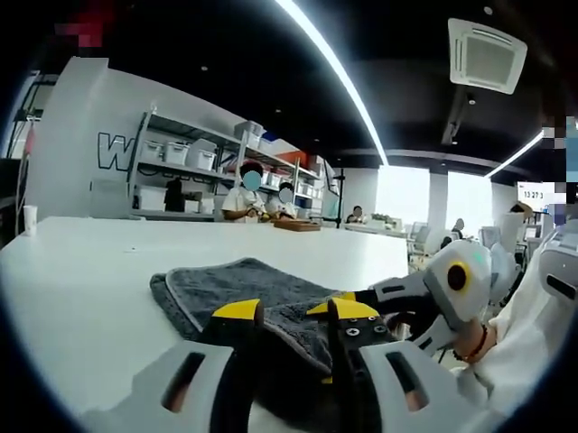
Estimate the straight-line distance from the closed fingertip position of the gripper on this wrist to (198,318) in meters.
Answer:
0.14

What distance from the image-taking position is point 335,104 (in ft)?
9.64

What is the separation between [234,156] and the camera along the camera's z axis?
3131 millimetres

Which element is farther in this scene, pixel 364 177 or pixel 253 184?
pixel 364 177

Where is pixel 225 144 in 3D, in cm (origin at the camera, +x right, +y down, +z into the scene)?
(-106.3, -113.3, 275.3)

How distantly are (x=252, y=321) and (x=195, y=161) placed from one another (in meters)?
2.42

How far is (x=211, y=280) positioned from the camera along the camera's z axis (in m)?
0.28

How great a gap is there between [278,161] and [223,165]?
3.534 feet

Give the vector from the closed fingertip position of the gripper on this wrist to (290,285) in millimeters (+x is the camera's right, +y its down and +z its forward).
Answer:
(-1, 70, 191)

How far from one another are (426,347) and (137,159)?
227.9 cm

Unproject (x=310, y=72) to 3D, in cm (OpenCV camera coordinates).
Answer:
(25.6, -205.3, 215.6)

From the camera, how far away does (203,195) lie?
255.4cm

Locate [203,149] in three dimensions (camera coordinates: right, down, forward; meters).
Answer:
(-1.124, -0.848, 2.132)

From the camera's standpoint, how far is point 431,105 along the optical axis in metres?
2.22

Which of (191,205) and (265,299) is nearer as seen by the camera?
(265,299)

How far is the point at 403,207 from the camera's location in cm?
514.6

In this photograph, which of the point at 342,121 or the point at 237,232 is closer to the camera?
the point at 237,232

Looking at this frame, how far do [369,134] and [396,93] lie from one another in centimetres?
166.4

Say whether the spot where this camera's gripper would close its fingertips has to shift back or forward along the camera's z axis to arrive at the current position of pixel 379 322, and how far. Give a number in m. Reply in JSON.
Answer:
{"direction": "back", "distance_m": 0.048}

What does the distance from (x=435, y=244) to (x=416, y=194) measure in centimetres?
163.4

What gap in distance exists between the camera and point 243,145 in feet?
8.59

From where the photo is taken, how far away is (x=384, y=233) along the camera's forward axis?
2871 mm

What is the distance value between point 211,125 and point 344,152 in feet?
12.53

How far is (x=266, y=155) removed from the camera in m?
3.21

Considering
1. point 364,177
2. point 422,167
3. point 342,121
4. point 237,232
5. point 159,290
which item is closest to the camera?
point 159,290

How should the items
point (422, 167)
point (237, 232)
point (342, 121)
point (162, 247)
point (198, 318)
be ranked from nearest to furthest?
point (198, 318)
point (162, 247)
point (237, 232)
point (342, 121)
point (422, 167)

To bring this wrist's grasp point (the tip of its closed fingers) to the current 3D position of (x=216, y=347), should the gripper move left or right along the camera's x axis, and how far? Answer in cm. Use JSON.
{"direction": "left", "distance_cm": 2.8}
